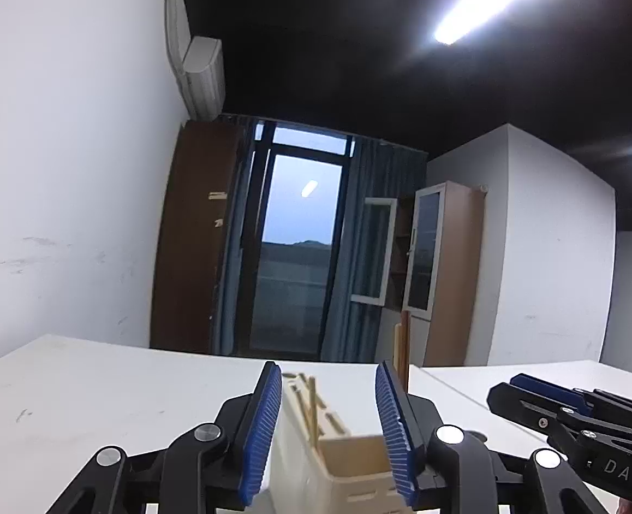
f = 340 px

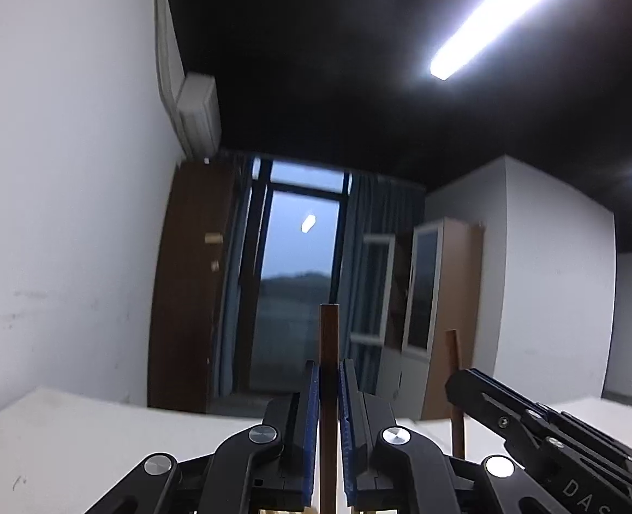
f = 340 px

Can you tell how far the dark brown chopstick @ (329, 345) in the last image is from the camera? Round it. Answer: The distance between the lens and the dark brown chopstick @ (329, 345) in the last image is 11 cm.
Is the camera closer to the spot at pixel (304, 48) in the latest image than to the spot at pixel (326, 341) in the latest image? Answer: no
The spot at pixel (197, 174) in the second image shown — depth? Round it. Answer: The camera sees the spot at pixel (197, 174) in the second image shown at a depth of 216 cm.
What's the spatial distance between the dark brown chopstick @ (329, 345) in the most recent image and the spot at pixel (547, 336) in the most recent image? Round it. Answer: The estimated distance from the spot at pixel (547, 336) in the most recent image to the dark brown chopstick @ (329, 345) in the most recent image is 260 cm.
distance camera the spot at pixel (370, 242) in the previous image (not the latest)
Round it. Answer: The spot at pixel (370, 242) in the previous image (not the latest) lies at roughly 315 cm from the camera.
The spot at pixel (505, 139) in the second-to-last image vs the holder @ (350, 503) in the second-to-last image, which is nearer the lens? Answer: Depth-wise, of the spot at pixel (505, 139) in the second-to-last image and the holder @ (350, 503) in the second-to-last image, the nearer is the holder @ (350, 503) in the second-to-last image.
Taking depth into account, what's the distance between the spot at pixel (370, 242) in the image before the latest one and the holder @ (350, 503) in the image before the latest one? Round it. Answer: The Euclidean distance from the spot at pixel (370, 242) in the image before the latest one to the holder @ (350, 503) in the image before the latest one measures 305 cm.
